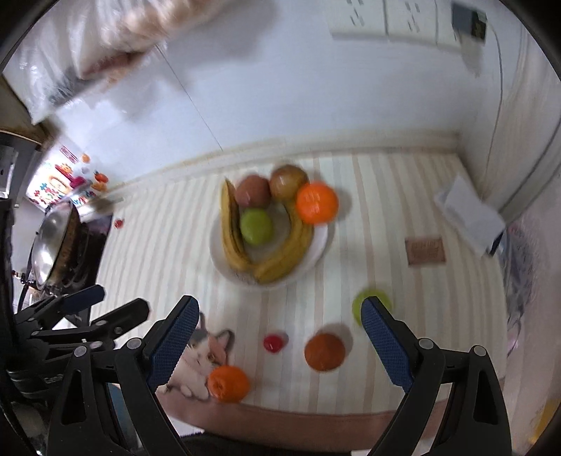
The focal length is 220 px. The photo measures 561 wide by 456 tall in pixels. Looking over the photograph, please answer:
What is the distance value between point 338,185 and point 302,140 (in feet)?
0.409

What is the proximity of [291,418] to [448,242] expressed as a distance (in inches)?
15.69

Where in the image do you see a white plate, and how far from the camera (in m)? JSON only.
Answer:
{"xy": [217, 252], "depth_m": 0.378}

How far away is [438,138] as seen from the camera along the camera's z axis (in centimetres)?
35.5

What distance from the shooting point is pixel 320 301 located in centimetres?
32.7

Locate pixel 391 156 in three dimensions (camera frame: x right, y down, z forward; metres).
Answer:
(0.247, -0.180, 0.409)

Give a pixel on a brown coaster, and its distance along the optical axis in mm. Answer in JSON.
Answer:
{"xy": [424, 252], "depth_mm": 312}

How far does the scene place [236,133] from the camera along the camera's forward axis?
1.394 ft

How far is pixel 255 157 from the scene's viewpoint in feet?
1.554

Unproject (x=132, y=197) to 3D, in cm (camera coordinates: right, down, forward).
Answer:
(-48.6, -13.4, 58.7)

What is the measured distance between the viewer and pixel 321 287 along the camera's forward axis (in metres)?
0.336

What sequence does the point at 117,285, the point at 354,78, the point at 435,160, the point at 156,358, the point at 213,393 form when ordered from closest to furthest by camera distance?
the point at 156,358 → the point at 213,393 → the point at 354,78 → the point at 435,160 → the point at 117,285

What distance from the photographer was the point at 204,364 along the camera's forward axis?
32.1 centimetres

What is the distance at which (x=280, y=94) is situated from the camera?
333 millimetres

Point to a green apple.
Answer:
(358, 304)

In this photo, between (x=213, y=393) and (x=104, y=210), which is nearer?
(x=213, y=393)

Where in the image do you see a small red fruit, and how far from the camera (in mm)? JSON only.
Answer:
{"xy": [272, 342], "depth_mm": 298}

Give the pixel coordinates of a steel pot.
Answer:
(53, 241)

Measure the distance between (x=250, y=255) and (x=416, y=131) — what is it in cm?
44.1

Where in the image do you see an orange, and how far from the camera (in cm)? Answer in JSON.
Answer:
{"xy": [318, 202], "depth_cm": 30.7}

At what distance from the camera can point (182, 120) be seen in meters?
0.379

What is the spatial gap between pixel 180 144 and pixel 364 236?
0.449 metres

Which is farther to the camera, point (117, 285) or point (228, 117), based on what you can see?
point (117, 285)
